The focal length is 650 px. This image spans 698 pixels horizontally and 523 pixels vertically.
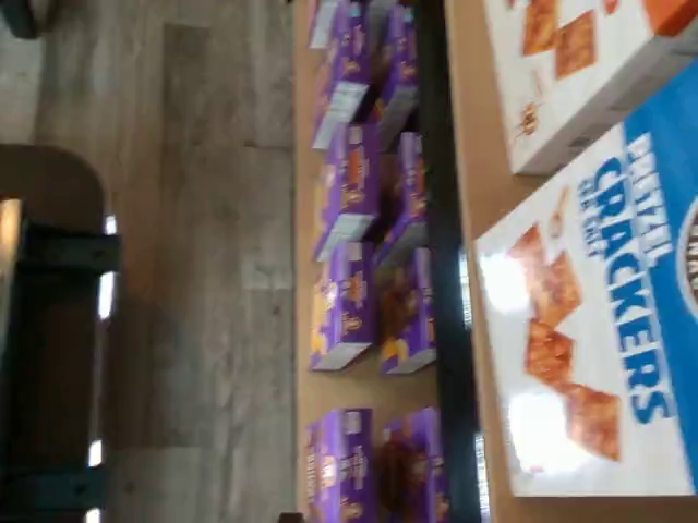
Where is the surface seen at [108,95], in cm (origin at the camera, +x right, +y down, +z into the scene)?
(-43.6, -31.0, 115.5)

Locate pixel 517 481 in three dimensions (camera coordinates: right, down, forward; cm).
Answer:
(8.2, 10.7, 34.0)

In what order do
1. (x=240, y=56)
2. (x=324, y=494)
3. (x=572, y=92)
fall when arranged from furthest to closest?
(x=240, y=56), (x=324, y=494), (x=572, y=92)

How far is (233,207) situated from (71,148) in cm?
28.2

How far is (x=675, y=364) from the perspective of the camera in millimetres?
230

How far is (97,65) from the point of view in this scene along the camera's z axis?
1.17 metres

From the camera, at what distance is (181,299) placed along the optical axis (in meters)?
1.07

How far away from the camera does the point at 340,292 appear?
2.770 feet

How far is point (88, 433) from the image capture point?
667 mm

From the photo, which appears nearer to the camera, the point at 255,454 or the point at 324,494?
the point at 324,494

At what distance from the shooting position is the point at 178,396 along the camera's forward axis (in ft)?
3.34

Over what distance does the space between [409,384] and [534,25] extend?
0.72m

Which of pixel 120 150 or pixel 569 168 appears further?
pixel 120 150

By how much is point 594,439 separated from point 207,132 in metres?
1.02

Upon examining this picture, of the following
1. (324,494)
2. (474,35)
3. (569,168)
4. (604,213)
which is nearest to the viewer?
(604,213)

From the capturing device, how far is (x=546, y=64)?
1.210 ft

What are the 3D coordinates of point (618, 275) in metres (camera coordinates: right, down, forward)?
(0.102, 0.001, 0.259)

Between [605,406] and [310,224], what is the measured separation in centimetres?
85.0

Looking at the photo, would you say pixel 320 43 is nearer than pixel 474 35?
No

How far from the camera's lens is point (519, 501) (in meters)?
0.34

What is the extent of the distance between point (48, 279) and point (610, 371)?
61.2 centimetres

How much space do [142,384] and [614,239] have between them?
88.3 cm

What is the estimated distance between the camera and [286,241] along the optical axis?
1143 millimetres
